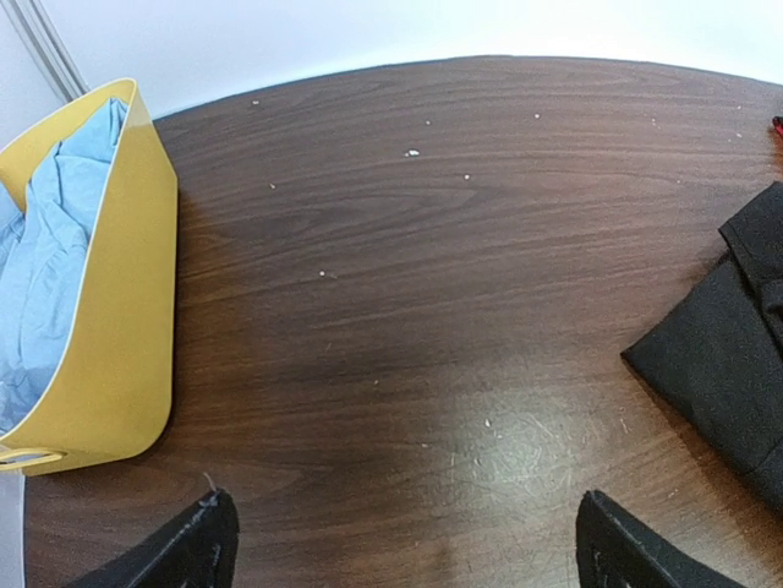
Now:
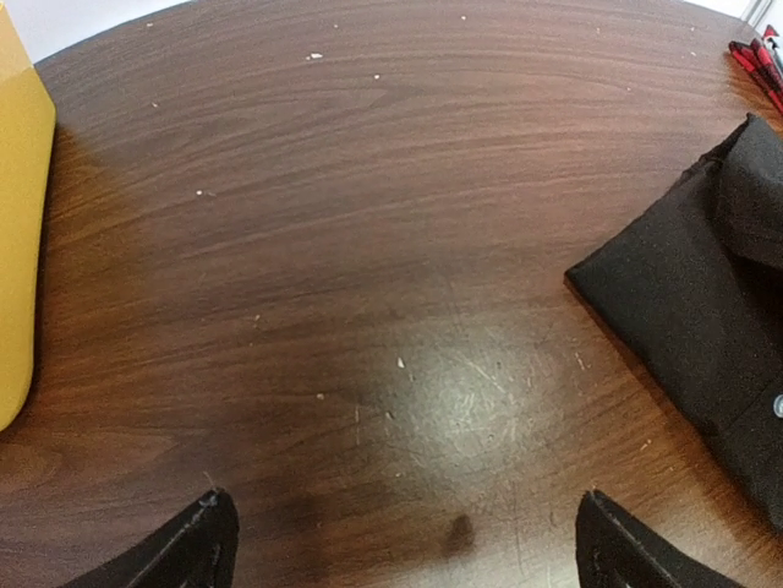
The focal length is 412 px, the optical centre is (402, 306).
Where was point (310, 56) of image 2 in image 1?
[408, 153]
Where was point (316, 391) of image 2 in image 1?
[421, 441]
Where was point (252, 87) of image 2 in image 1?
[361, 180]
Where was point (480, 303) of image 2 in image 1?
[549, 378]
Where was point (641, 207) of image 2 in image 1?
[683, 295]
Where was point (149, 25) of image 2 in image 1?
[256, 102]
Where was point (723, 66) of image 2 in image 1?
[766, 145]
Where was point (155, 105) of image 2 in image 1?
[274, 187]
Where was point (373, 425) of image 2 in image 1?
[465, 469]
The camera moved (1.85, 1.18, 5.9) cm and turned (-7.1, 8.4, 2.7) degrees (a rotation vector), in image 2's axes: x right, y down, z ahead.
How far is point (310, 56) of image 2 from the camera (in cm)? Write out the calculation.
Match in image 1: (408, 153)
Lens distortion: too large to triangulate
Depth ≈ 26.5 cm
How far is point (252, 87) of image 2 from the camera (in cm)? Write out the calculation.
Match in image 1: (361, 180)
Lens distortion: too large to triangulate
Depth ≈ 25.0 cm
